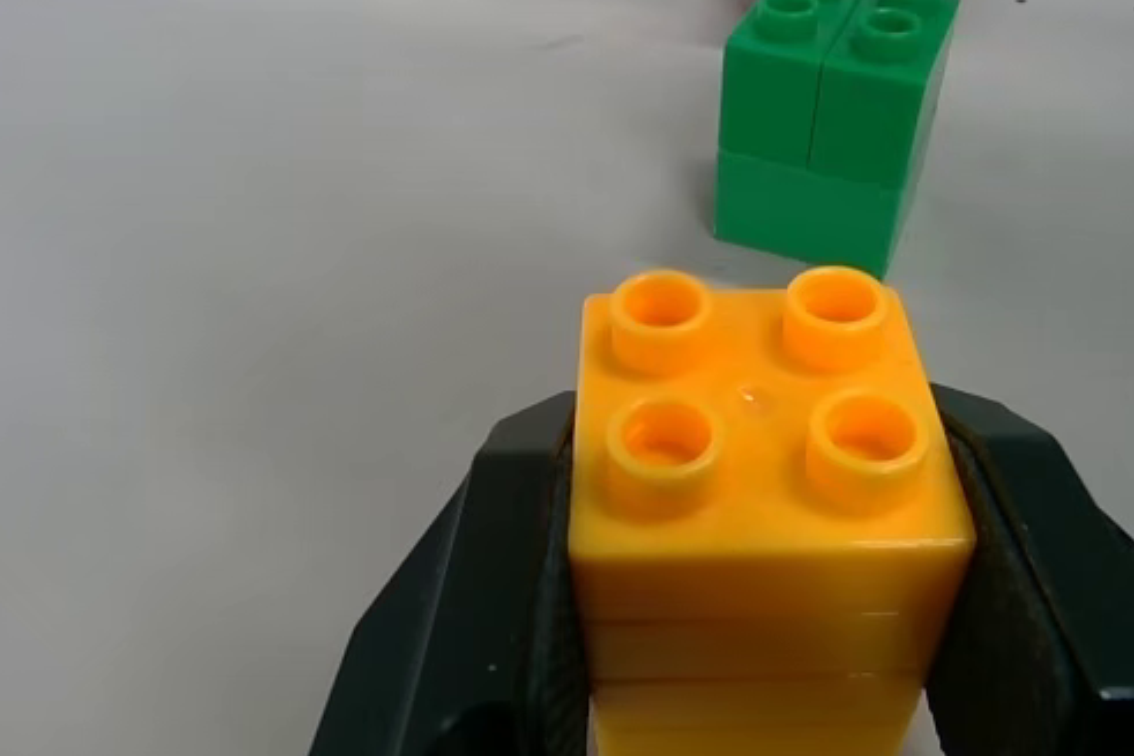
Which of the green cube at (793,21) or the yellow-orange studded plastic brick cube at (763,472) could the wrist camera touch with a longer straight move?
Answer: the green cube
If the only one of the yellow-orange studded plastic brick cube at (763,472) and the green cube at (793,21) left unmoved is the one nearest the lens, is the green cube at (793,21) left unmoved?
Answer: no
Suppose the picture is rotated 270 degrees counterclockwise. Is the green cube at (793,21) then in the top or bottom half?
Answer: bottom
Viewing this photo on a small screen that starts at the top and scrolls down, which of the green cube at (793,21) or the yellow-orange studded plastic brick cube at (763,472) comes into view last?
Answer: the yellow-orange studded plastic brick cube
